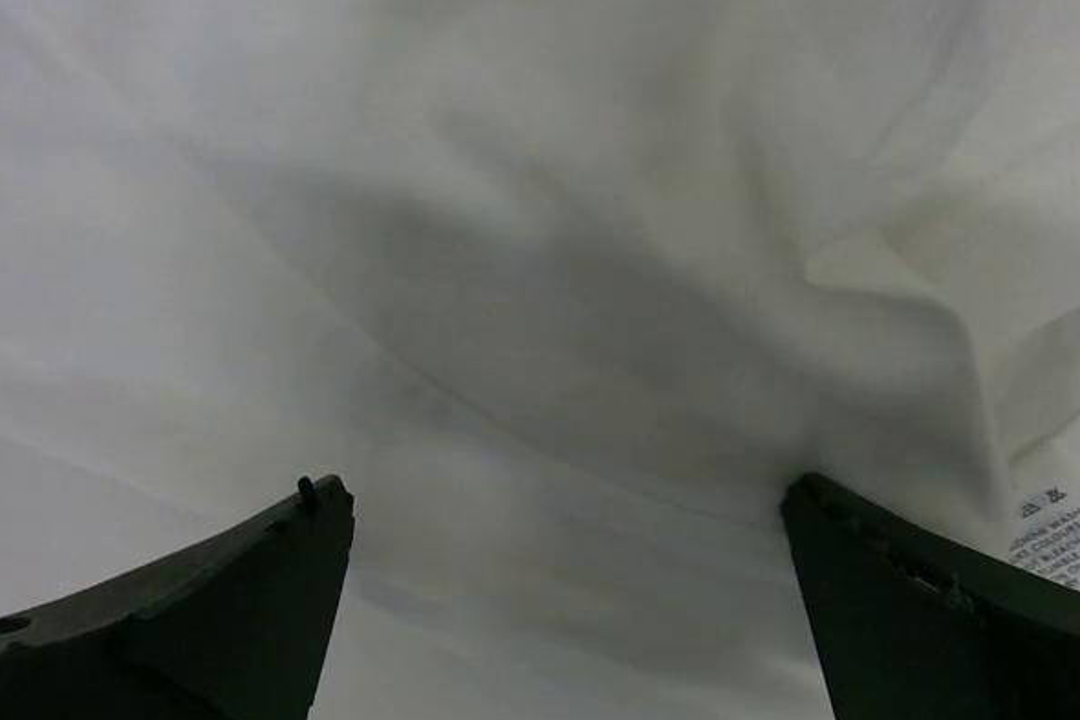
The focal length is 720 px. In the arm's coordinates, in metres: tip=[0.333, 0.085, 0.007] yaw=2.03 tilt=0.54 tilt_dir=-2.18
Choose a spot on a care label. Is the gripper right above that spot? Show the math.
Care label: pixel (1060, 550)
Spot straight below the gripper: (587, 460)
Error right in the picture ≈ 0.097 m
Error up in the picture ≈ -0.008 m
Picture right, in the arm's axes = (cos(yaw), sin(yaw)) = (cos(2.03), sin(2.03)) = (-0.443, 0.896)
Picture up, in the arm's axes = (-sin(yaw), cos(yaw)) = (-0.896, -0.443)
Move = error right * picture right + error up * picture up = 0.097 * (-0.443, 0.896) + (-0.008) * (-0.896, -0.443) = (-0.036, 0.090) m
Goal = tip + move = (0.333, 0.085) + (-0.036, 0.090) = (0.297, 0.175) m
Distance to move = sqrt((-0.036)^2 + 0.090^2) = 0.097 m
Lined up (within 0.02 m)? 0.097 >= 0.02, so no
